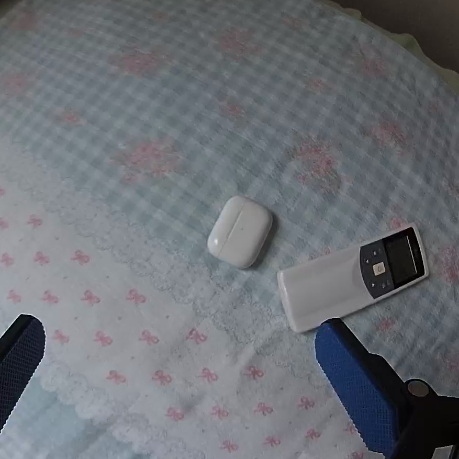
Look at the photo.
estimated width of the white earbud case = 45 mm.
distance between the white earbud case at (240, 232) and the dark screen at (403, 257) = 163 mm.
